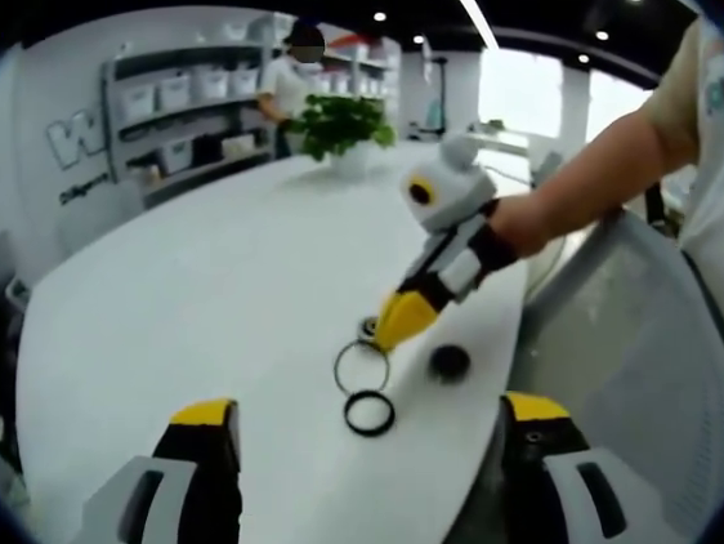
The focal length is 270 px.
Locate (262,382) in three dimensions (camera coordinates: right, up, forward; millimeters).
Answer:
(-103, -113, 252)

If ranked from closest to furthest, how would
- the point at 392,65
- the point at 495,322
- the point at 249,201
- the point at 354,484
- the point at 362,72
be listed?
1. the point at 354,484
2. the point at 495,322
3. the point at 249,201
4. the point at 362,72
5. the point at 392,65

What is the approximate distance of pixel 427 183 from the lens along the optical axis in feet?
0.74

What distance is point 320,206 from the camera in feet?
2.18

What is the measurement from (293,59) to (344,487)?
1.90 metres

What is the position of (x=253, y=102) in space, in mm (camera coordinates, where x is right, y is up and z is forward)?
(-1118, 1741, 2263)

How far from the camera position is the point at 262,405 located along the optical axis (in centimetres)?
22.9

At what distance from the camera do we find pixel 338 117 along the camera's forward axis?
2.503ft

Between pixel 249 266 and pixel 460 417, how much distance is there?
0.39m

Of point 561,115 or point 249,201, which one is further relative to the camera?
point 561,115

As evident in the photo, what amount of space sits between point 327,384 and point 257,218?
49.6 cm

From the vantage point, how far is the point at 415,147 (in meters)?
1.56

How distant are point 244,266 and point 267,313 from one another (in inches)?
5.64

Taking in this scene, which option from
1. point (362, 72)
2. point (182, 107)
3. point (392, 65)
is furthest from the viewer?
point (392, 65)

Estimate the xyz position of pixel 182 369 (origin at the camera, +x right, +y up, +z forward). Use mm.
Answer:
(-211, -113, 256)

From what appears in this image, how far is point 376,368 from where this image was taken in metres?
0.27

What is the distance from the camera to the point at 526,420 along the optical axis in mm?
77

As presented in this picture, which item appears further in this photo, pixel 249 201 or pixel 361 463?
pixel 249 201

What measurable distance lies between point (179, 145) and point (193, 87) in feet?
1.67

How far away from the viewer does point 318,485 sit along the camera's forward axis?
166 millimetres

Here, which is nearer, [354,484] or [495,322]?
[354,484]

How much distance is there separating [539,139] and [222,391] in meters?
5.35

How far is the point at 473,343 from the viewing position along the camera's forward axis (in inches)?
11.36
